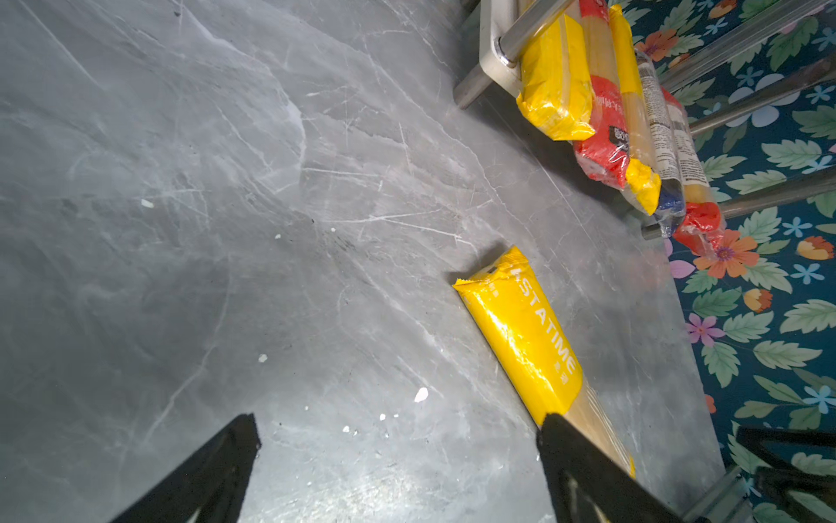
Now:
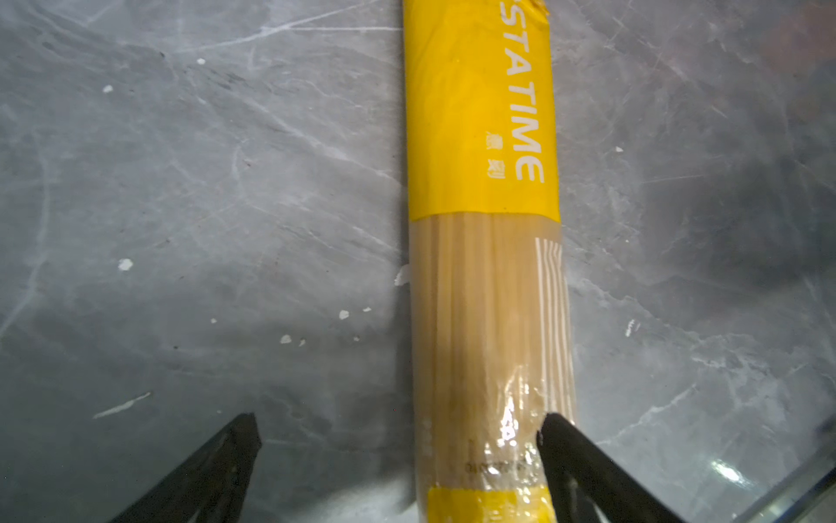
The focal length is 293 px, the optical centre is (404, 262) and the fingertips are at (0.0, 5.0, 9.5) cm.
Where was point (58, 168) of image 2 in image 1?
[238, 283]
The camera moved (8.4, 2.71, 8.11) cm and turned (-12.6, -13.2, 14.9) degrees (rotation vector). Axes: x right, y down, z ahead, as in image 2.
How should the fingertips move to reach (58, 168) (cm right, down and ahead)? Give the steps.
Same point in image 1: (238, 283)
Lens distortion: small
With the camera's turn undone = (238, 283) rotated by (12.6, 13.2, -14.9) degrees = (320, 250)
Shift in x = 320 - 58 = 262 px
Pixels from centre = 320 - 404 = -84 px
Depth = (focal length * move right - pixels from centre * move ahead) / shift = (293 * 8.4 - (-84) * 8.11) / 262 = (2461.2 - (-681.24)) / 262 = 3142.44 / 262 = 12.0 cm
Right of the camera ≈ -14.2 cm
Down from the camera ≈ -3.6 cm
From the fingertips = (right, down, depth) - fingertips = (-14.2, -3.6, 12.0) - (0.0, 5.0, 9.5) = (-14.2, -8.6, 2.5) cm
Between the fingers? no
